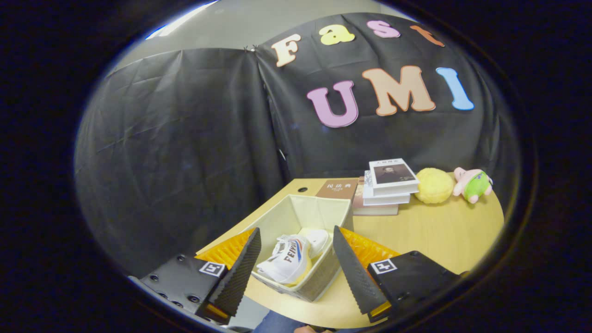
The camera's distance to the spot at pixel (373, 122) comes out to 82.8 cm.
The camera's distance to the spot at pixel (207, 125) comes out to 73.0 cm.
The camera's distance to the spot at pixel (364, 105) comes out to 80.4 cm.
